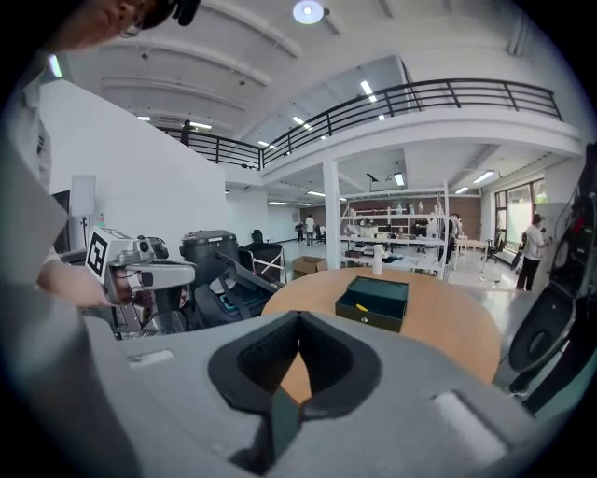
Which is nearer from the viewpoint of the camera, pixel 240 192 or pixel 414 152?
pixel 414 152

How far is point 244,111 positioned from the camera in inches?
168.01

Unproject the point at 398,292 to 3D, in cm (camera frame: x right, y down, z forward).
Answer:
(38.4, 20.9, 46.6)

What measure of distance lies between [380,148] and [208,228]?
118.08 inches

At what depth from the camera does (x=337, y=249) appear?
2.831 meters

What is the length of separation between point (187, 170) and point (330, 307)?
2.170 meters

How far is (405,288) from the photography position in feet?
1.589

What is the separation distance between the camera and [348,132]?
7.012ft

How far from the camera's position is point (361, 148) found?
2135mm

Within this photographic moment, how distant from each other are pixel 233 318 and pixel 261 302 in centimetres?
18.2

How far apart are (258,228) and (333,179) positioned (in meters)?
3.646

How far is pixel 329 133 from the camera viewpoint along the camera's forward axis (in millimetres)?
2594

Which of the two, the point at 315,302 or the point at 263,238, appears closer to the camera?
the point at 315,302

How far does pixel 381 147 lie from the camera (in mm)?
1957

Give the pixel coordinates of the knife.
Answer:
(362,307)

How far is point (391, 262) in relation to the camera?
87.39 inches

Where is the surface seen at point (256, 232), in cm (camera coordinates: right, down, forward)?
(-166.0, -22.9, 514.1)

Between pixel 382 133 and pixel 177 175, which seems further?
pixel 382 133
